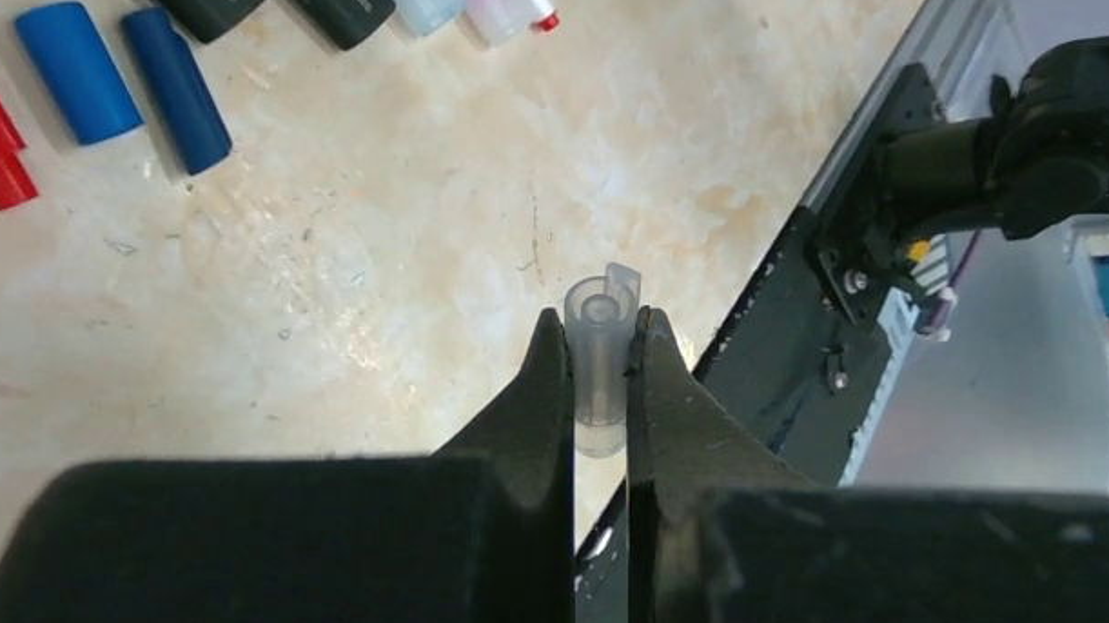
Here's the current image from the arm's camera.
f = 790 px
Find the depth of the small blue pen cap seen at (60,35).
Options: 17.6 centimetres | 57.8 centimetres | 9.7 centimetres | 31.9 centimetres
17.6 centimetres
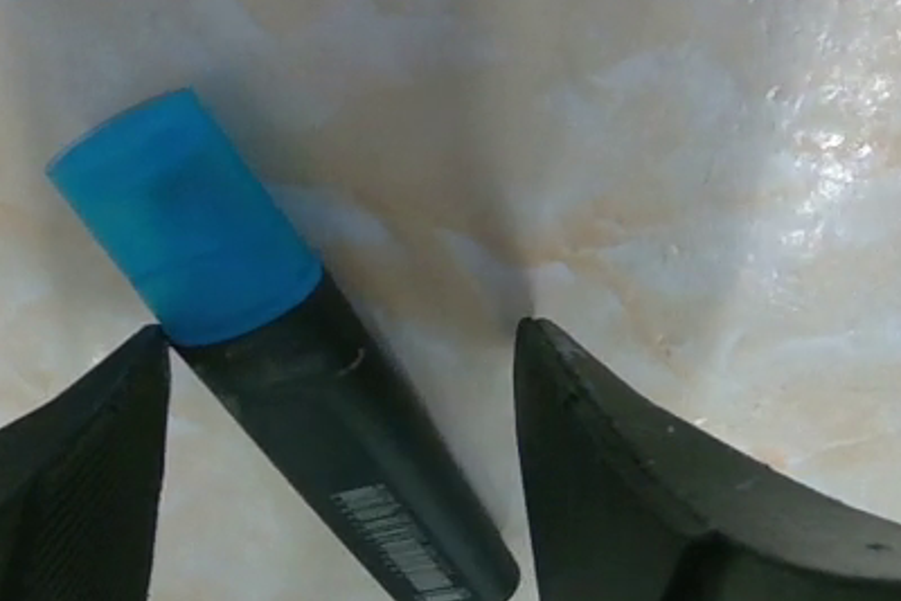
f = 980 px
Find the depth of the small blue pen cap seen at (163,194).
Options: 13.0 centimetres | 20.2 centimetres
13.0 centimetres
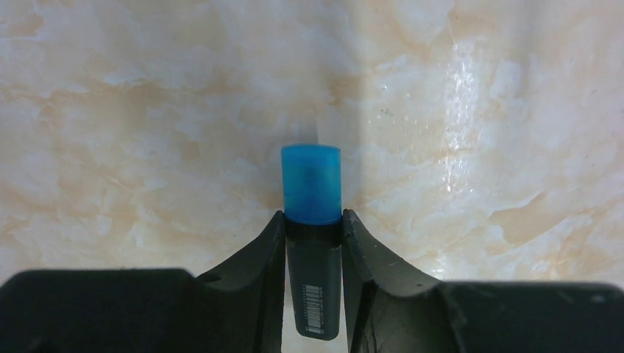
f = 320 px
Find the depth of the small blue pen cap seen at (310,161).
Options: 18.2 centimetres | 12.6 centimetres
12.6 centimetres
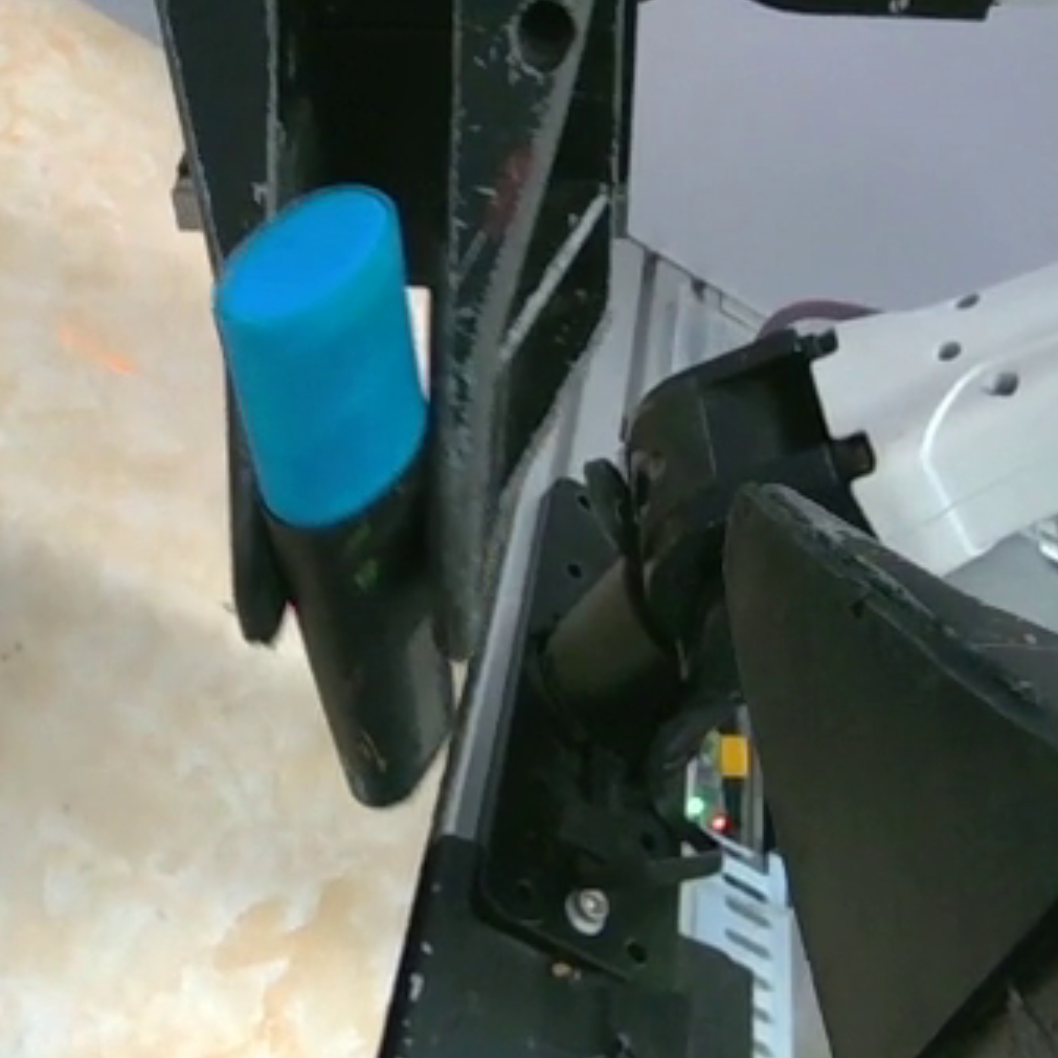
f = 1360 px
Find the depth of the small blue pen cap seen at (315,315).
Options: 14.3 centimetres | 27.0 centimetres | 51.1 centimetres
14.3 centimetres
